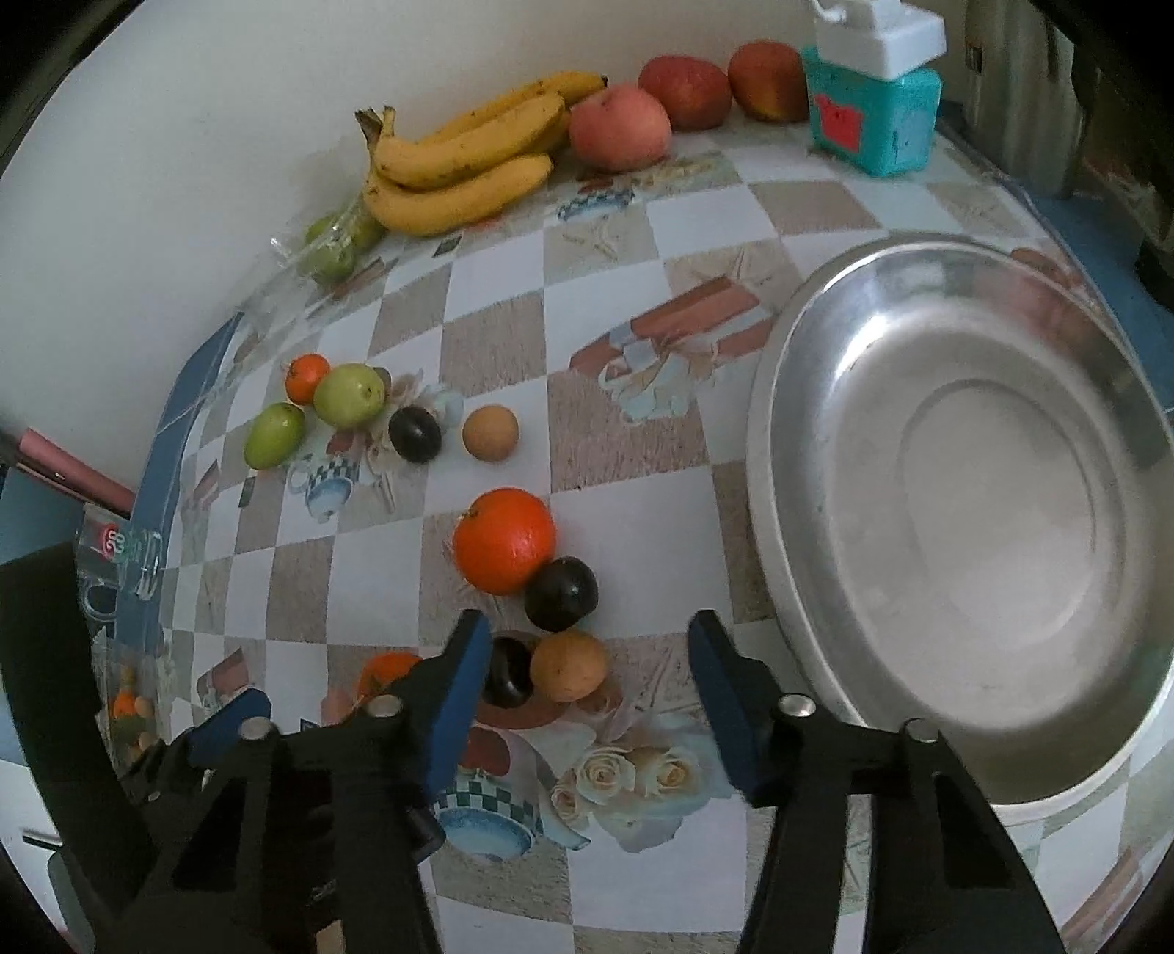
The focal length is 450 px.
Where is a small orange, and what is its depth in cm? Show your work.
Pixel: (503, 538)
Opposite edges: (465, 577), (541, 501)
Size in pixels = √((541 − 465)² + (577 − 501)²) = 107 px
True size ≈ 4.0 cm
Distance from the camera = focal length × true size ÷ size in pixels = 450 × 4.0 ÷ 107 = 16.8 cm
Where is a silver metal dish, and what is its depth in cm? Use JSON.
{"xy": [960, 461], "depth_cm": 13.5}
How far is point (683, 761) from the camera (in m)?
0.137
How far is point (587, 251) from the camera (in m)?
0.234
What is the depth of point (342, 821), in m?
0.047
